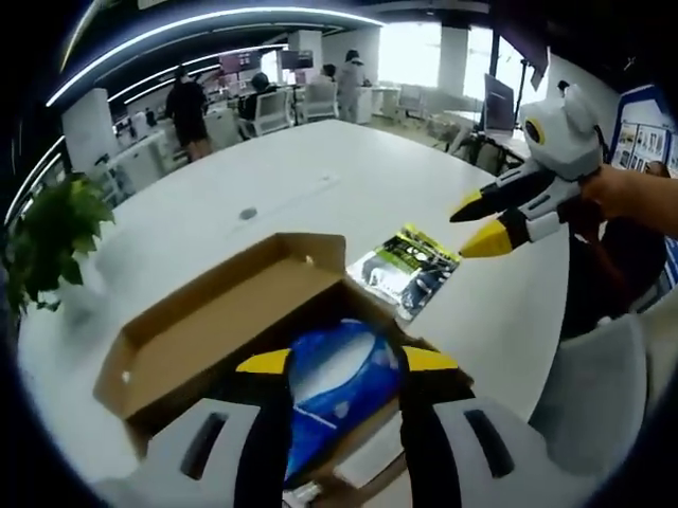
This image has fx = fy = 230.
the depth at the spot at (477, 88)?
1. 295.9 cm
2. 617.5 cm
1
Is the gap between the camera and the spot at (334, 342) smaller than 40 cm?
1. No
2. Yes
2
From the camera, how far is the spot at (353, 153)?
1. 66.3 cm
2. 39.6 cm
1
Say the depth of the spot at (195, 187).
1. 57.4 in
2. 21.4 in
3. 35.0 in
2
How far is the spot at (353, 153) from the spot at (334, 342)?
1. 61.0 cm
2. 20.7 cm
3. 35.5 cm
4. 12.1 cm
1
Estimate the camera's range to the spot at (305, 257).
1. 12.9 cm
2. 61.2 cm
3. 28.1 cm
3
